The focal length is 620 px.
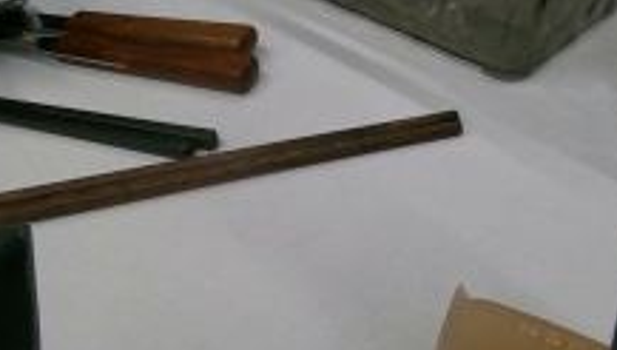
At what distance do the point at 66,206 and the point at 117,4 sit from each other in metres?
0.15

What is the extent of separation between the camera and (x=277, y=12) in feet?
0.95

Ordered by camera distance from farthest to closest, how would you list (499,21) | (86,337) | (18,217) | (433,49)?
(433,49), (499,21), (18,217), (86,337)

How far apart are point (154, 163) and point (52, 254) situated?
0.05 metres

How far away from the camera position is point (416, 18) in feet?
0.83

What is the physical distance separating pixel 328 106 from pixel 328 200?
50 mm

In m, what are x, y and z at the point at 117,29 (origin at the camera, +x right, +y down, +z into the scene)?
(-0.085, -0.064, 0.271)

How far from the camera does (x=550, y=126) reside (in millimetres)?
218

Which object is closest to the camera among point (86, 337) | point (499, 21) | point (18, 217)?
point (86, 337)

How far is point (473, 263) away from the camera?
17.8cm

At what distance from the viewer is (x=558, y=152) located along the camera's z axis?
0.21m

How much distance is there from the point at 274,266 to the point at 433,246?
0.05 m

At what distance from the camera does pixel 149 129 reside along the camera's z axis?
228 mm

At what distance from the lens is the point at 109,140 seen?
0.23 m

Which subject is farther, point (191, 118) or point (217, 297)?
point (191, 118)

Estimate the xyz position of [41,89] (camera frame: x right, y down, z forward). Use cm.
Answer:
(-11.7, -3.7, 26.3)

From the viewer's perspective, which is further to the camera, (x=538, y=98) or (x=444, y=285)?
(x=538, y=98)

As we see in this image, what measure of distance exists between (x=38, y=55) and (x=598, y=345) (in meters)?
0.26

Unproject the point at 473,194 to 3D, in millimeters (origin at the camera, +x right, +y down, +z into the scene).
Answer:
(51, 6, 197)

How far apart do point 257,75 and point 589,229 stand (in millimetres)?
136

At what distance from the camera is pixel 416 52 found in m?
0.26

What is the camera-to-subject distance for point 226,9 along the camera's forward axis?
11.70 inches

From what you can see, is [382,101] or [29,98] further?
[29,98]
